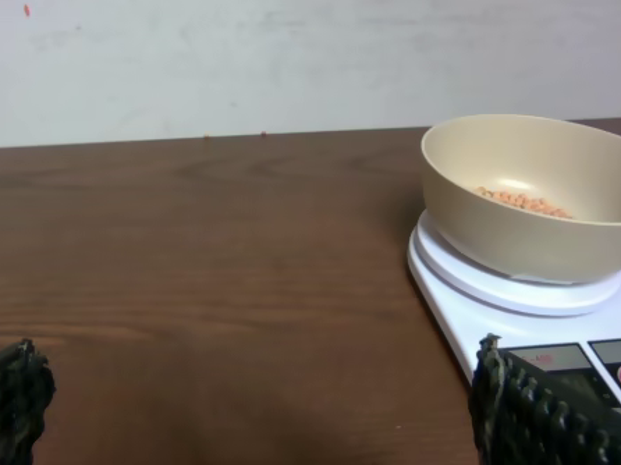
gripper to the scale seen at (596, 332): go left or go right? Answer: right
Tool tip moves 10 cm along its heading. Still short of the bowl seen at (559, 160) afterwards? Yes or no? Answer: yes
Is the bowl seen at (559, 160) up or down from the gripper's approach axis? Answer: down
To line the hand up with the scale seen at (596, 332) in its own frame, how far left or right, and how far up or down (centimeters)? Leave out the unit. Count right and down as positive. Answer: [21.1, 11.8]
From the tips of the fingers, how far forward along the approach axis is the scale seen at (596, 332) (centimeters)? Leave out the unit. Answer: 15.1
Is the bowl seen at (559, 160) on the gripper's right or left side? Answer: right
